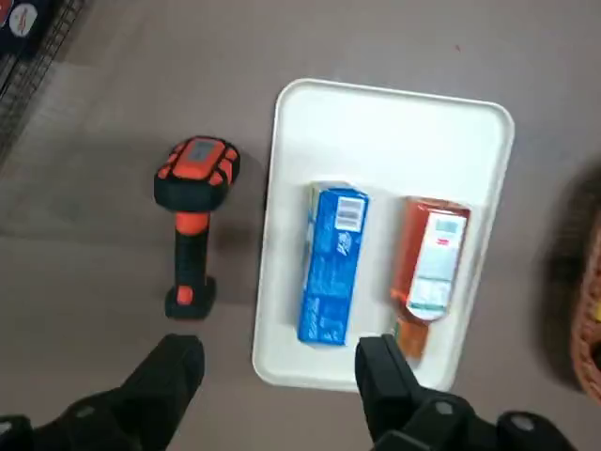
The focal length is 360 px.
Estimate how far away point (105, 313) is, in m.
0.46
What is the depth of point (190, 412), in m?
0.50
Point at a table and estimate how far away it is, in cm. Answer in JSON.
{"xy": [121, 311], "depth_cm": 46.2}
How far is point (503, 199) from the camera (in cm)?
42.9
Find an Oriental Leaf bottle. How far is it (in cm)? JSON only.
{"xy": [435, 258], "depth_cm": 38.2}
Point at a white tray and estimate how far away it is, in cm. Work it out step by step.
Pixel: (377, 117)
Opposite edges: (263, 229), (484, 252)
Apparent size = sqrt((484 - 263)^2 + (252 - 229)^2) = 222 px
Physical size: about 27.2 cm
Distance from the camera = focal length * physical size / apparent size = 360 * 27.2 / 222 = 44.1 cm
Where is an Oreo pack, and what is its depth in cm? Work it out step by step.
Pixel: (334, 264)
Opposite edges: (321, 343), (342, 183)
Apparent size = sqrt((342 - 321)^2 + (343 - 183)^2) = 161 px
Physical size: about 18.0 cm
Distance from the camera = focal length * physical size / apparent size = 360 * 18.0 / 161 = 40.2 cm
